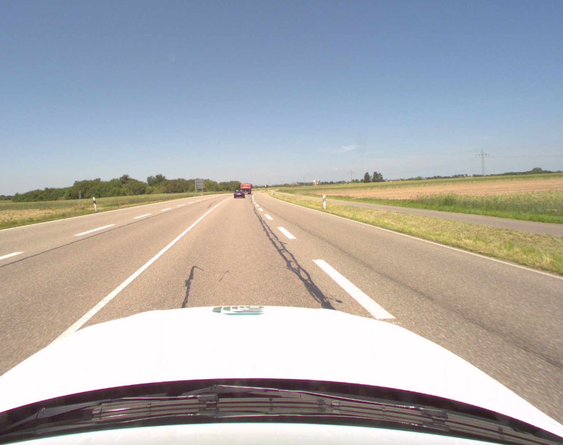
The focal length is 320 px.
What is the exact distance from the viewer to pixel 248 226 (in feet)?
42.2

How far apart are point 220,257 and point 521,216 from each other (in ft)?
46.4

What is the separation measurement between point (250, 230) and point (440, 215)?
10.7m

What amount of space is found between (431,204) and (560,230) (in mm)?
11207

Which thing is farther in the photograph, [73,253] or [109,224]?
[109,224]

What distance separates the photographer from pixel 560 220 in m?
13.7

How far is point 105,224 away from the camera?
1316 cm

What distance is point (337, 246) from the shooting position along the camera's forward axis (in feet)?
27.9

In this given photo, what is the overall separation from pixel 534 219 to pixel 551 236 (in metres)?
5.35

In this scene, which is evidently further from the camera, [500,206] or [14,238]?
[500,206]

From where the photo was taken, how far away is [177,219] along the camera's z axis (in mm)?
15660

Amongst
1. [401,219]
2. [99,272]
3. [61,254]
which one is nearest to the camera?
[99,272]

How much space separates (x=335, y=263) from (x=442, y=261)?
7.28 ft

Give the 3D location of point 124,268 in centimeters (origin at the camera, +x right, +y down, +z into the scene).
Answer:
(-310, 90, 592)

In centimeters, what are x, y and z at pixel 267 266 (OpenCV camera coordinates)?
(-33, 83, 636)

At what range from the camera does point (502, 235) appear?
11.1 metres

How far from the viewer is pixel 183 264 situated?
6.36 metres

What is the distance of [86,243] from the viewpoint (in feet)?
28.0

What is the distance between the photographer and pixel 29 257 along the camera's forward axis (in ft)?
21.7

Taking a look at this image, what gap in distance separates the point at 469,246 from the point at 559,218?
762 centimetres

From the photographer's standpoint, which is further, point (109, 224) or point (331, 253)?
point (109, 224)

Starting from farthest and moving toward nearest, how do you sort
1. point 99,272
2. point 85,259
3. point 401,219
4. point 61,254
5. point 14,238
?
point 401,219 → point 14,238 → point 61,254 → point 85,259 → point 99,272

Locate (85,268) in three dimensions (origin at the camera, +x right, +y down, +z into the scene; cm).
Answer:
(-387, 91, 584)
